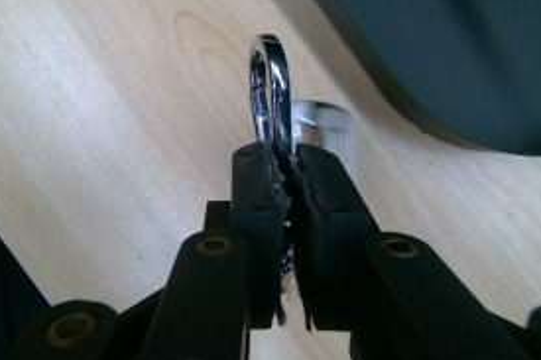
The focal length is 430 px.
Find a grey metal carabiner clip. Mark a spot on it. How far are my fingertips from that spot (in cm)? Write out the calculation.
Where the fingertips would meet: at (281, 190), depth ~ 11.2 cm
Grey metal carabiner clip: at (270, 65), depth ~ 10.2 cm
Ahead = object depth - fingertip depth = 10.2 - 11.2 = -1.0 cm
Right of the fingertips ~ -0.3 cm
Down from the fingertips ~ -3.0 cm
Straight-line distance = sqrt(ahead**2 + right**2 + down**2) = sqrt((-1.0)**2 + (-0.3)**2 + (-3.0)**2) = 3.2 cm
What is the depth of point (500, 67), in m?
0.201
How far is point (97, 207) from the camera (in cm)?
21.1
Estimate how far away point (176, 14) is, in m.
0.205
